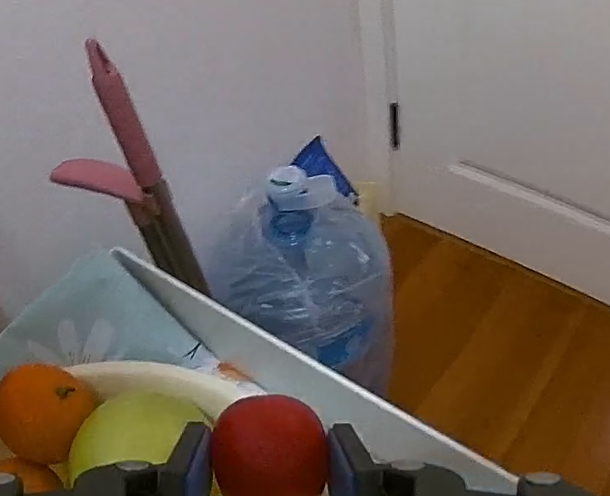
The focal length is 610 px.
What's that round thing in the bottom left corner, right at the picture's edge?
It looks like an orange citrus fruit with a small green stem end.
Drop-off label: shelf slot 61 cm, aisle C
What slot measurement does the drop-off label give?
The label gives a shelf slot of 61 cm.
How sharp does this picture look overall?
A bit soft and grainy.
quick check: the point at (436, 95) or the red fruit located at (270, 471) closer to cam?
red fruit located at (270, 471)
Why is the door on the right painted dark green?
The door isn't dark green; it's white.
